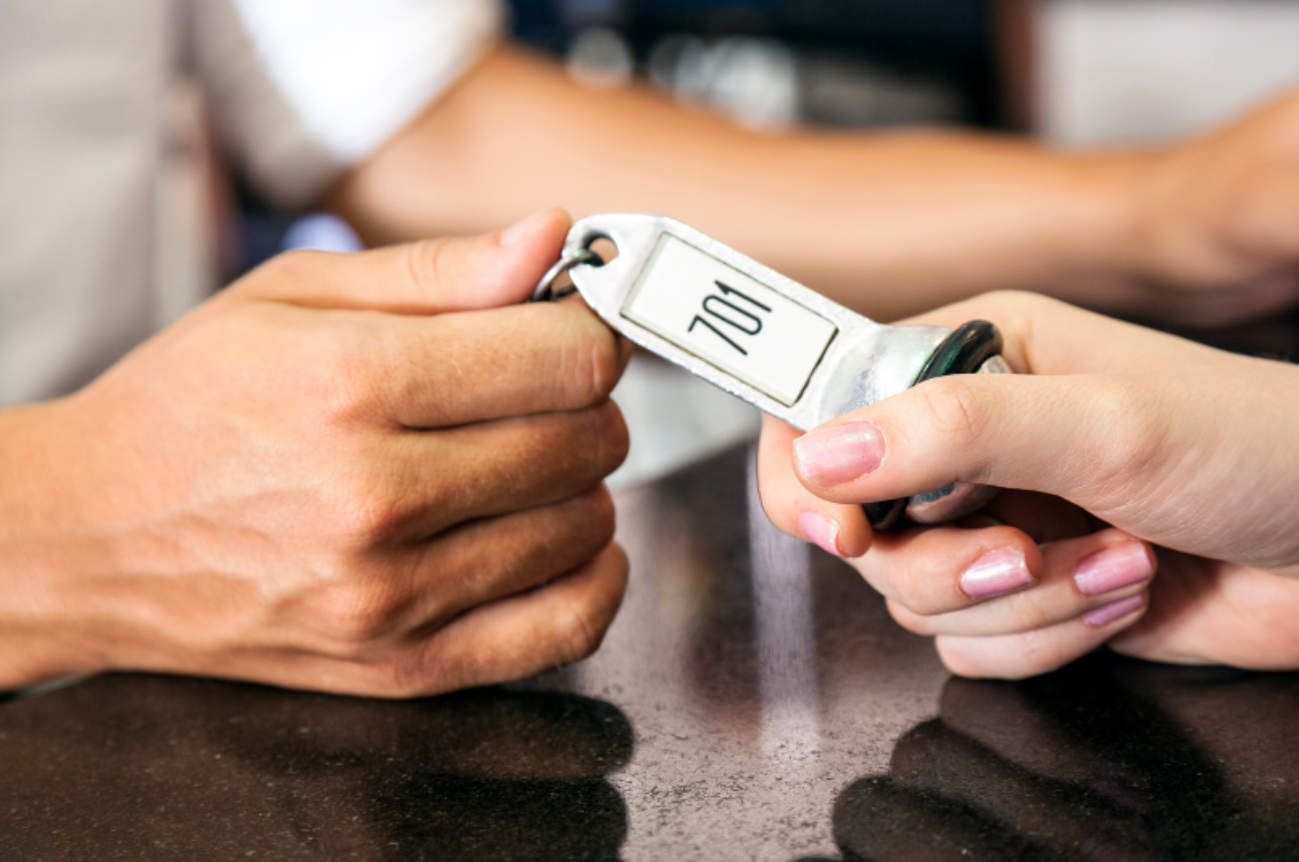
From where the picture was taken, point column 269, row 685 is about 0.28 m away.
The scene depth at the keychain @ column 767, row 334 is 0.25 m.
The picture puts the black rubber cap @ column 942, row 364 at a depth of 0.24 m.
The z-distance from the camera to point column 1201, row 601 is 0.27 m.
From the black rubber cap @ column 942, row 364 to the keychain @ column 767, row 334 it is 0.03 m.
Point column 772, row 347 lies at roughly 0.25 m from the camera.
